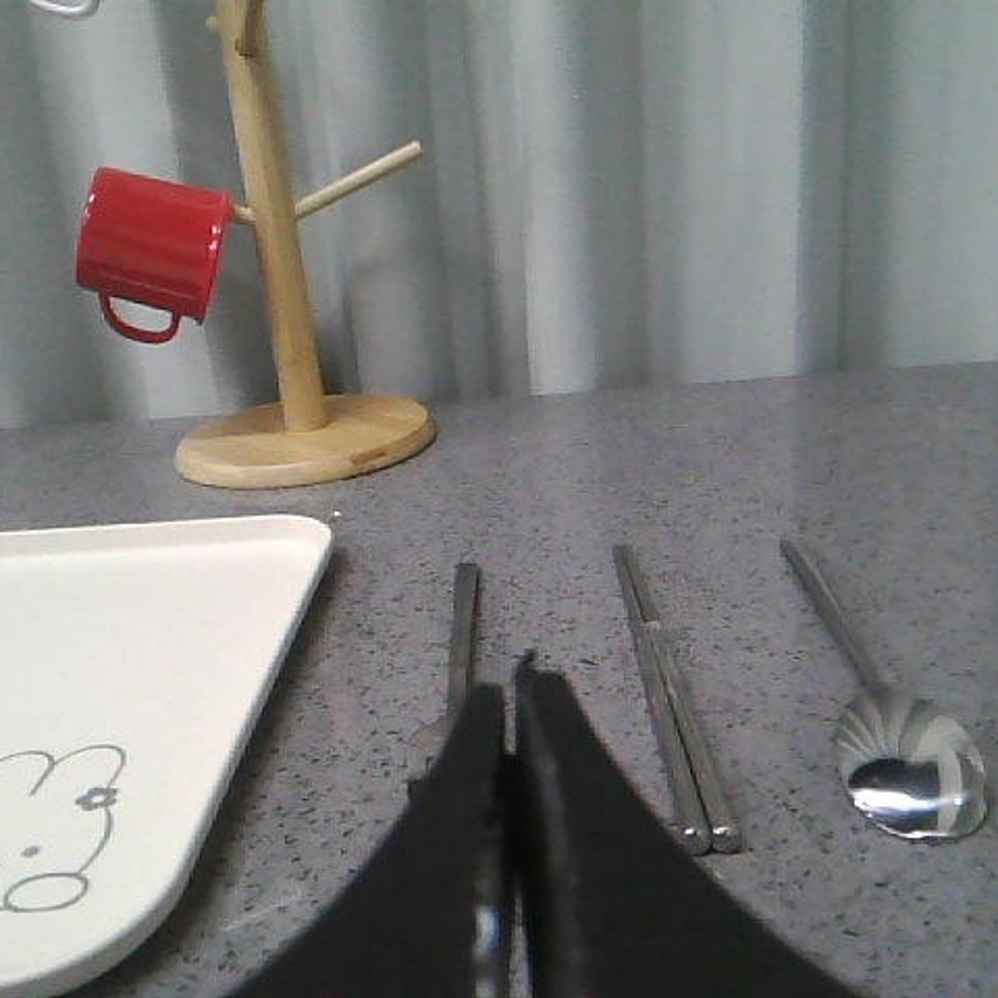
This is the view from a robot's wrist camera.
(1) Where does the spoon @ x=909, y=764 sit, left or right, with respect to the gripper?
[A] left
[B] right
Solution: B
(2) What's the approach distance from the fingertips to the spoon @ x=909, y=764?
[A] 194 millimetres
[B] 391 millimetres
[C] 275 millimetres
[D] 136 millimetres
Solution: D
